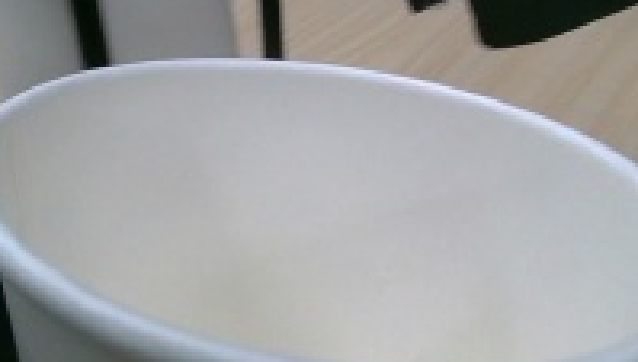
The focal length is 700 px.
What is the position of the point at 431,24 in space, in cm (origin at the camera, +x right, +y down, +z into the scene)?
(6.2, -8.9, 40.5)

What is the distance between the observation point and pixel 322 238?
0.348 ft

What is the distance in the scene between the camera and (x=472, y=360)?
3.77 inches

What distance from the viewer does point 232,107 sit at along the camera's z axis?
0.319 ft

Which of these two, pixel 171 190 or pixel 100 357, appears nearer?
pixel 100 357

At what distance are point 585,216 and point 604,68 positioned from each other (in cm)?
29.6

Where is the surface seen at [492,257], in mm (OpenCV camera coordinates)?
(22, 10, 95)

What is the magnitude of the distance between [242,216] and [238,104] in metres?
0.02

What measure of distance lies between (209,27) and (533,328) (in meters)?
0.11

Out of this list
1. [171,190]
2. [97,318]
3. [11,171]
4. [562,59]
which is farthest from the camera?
[562,59]

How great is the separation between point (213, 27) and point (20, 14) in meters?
0.05

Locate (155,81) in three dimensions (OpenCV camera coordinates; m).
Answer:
(-0.022, -0.013, 0.091)

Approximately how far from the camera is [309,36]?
1.289ft

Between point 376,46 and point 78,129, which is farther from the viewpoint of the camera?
point 376,46

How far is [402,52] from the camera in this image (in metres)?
0.37

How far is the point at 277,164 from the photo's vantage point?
0.10 m

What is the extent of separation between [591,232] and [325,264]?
38mm

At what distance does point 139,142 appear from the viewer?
0.300 feet

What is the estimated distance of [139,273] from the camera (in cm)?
9.5

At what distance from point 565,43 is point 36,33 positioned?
0.30 m

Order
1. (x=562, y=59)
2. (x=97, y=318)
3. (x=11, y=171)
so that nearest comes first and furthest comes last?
(x=97, y=318) < (x=11, y=171) < (x=562, y=59)

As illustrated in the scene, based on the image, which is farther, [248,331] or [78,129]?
[248,331]

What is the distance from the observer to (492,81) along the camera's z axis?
0.34 m
